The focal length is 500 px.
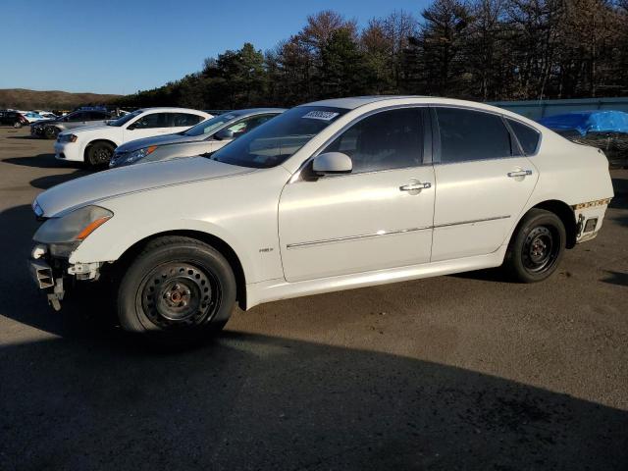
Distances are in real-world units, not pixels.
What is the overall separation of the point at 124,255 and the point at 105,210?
1.00 ft

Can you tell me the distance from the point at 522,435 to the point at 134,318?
2.33 meters

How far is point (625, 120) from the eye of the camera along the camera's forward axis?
1619cm

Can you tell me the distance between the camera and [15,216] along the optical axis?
7.39 meters

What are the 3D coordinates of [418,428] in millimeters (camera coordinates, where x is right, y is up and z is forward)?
(539, -994, 2602)

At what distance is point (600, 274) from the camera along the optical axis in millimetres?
4969

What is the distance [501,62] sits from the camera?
41.5m

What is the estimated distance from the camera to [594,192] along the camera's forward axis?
15.5 feet

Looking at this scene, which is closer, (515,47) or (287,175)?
(287,175)

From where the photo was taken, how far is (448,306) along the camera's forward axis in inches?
164

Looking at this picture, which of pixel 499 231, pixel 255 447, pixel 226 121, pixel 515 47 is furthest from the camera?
pixel 515 47

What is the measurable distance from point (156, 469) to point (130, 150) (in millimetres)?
7773

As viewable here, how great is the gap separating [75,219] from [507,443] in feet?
9.13

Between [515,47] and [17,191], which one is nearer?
[17,191]

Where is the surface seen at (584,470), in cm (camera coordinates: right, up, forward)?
(123, -107, 230)

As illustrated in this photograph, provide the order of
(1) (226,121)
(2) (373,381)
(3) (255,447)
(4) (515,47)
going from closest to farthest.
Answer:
(3) (255,447)
(2) (373,381)
(1) (226,121)
(4) (515,47)

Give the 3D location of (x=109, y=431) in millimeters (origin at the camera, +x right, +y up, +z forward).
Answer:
(-1040, -995, 2564)

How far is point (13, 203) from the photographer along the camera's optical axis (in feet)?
27.6

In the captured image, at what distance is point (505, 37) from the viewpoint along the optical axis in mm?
40812

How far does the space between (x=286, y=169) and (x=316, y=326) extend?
47.2 inches

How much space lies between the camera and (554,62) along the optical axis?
38.7 m

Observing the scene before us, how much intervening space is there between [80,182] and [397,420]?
2824 mm

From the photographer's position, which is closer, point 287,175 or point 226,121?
point 287,175
